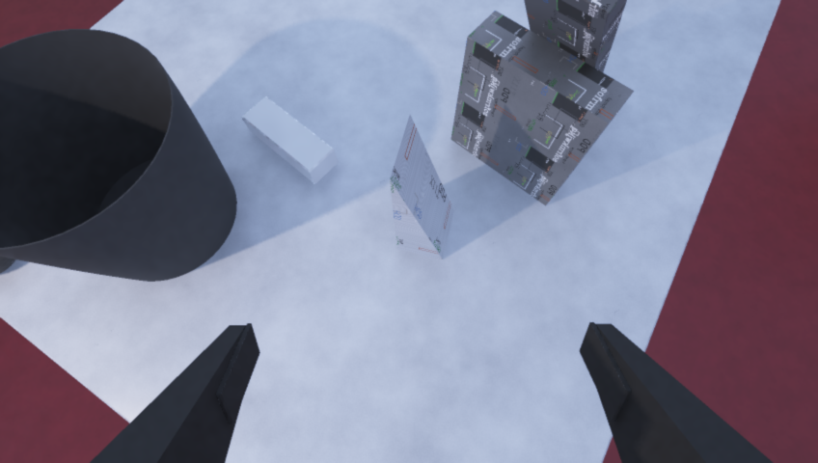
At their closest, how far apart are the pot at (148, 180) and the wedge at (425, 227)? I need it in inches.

5.7 in

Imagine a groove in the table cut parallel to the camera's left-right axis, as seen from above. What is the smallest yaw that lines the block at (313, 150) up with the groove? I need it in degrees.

41°

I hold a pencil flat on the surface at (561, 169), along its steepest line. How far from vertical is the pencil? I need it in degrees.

0°

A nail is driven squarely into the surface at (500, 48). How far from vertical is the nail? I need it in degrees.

0°

